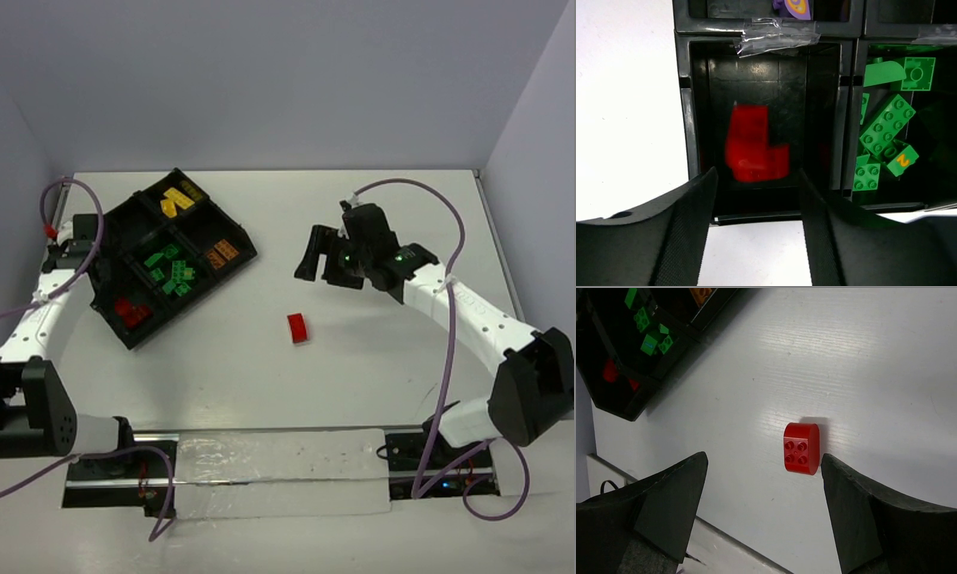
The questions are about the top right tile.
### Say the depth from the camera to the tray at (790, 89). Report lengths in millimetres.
239 mm.

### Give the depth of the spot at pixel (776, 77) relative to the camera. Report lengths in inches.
9.2 in.

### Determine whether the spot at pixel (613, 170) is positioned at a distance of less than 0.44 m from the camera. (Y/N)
Y.

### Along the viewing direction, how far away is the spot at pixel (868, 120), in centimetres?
25.4 cm.

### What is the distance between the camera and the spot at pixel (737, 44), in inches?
5.8 in.

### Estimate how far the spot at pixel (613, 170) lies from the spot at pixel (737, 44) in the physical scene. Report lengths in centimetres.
19.8 cm.

